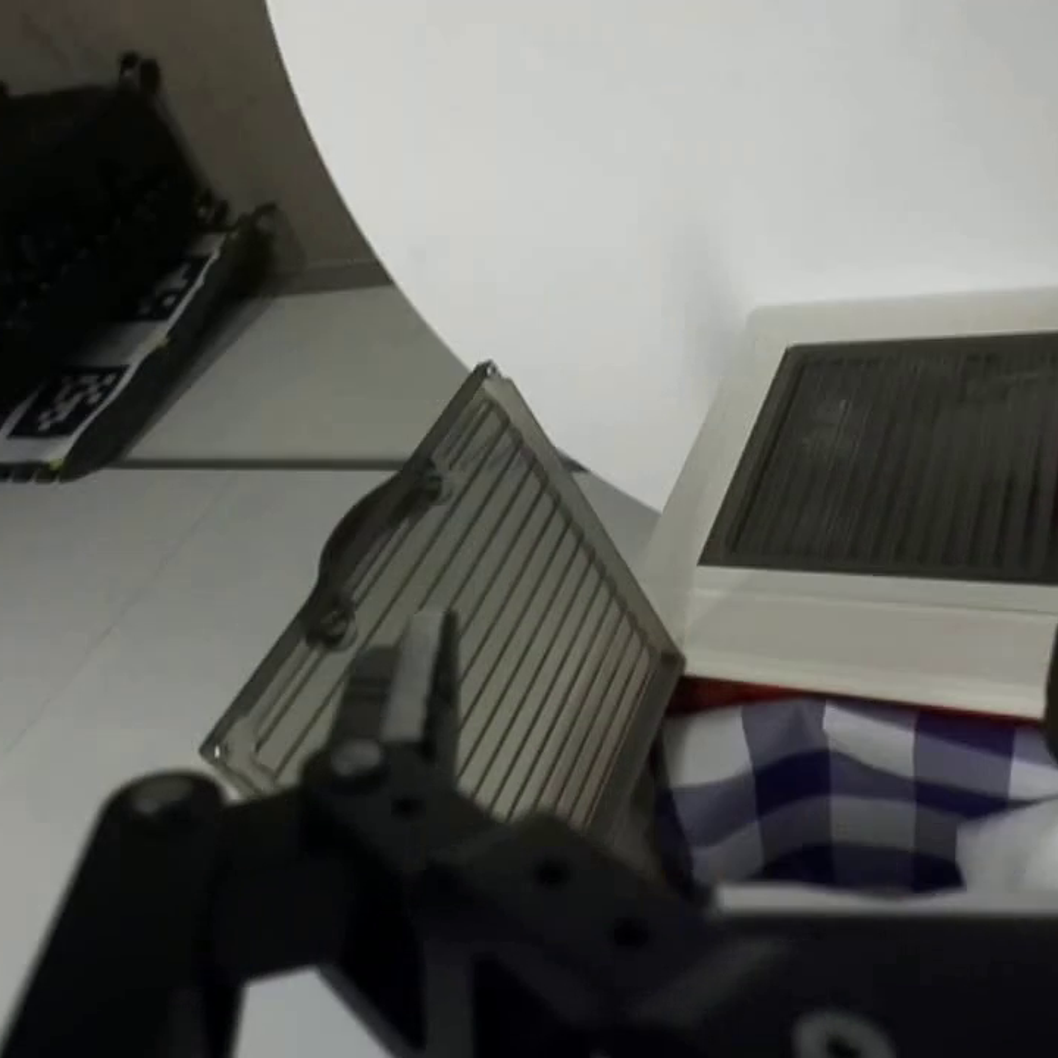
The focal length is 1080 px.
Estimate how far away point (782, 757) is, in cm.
55.7
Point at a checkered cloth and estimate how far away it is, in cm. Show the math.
Position in the image: (820, 791)
Endpoints: (662, 787), (1029, 804)
Span in the image = √((1029 − 662)² + (804 − 787)²) = 367 px
True span ≈ 17.7 cm
Depth = focal length × true span ÷ span in the image = 1080 × 17.7 ÷ 367 = 52.1 cm
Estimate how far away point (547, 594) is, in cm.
48.0
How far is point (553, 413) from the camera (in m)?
0.906
